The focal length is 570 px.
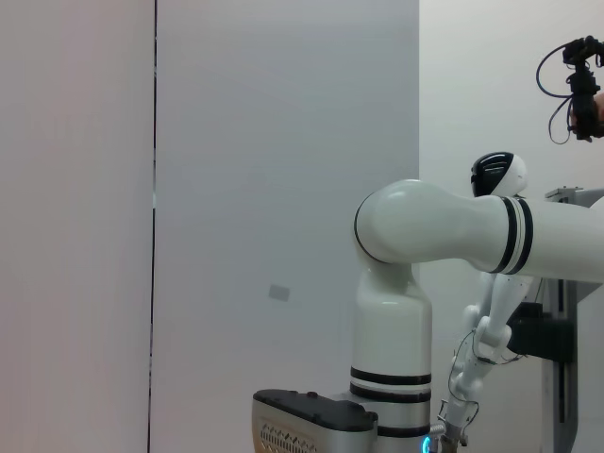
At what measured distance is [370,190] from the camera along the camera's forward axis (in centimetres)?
83.2

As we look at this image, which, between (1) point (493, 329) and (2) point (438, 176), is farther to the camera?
(2) point (438, 176)

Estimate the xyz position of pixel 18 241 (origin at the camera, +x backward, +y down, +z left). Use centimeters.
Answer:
(-60.6, 1.3, 28.9)

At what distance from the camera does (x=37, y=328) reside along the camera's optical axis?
632 millimetres

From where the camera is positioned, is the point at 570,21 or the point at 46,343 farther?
the point at 570,21

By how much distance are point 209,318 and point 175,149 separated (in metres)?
0.265

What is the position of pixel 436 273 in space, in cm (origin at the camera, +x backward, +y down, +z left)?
(-251.1, 19.4, -61.4)

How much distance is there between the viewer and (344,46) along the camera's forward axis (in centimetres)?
84.6

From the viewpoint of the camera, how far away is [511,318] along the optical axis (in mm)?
1947

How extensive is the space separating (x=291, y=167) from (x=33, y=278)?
1.265 feet

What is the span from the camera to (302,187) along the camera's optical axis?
84.9 centimetres

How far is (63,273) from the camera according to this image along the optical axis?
0.678 m

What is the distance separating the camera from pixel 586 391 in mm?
1844

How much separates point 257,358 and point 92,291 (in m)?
0.258

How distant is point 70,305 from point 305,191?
13.99 inches

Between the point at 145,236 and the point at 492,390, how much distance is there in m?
2.104

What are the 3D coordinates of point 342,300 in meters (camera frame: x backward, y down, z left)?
(-0.831, 0.104, -0.067)

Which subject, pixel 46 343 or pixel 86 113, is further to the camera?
pixel 86 113

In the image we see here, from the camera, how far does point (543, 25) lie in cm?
244.7

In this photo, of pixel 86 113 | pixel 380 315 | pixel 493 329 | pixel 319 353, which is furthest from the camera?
pixel 493 329

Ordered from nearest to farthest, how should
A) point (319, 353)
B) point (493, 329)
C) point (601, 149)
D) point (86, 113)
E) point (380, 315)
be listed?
point (380, 315), point (86, 113), point (319, 353), point (493, 329), point (601, 149)

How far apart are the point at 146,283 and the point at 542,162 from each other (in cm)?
204.7

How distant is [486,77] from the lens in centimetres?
246.8
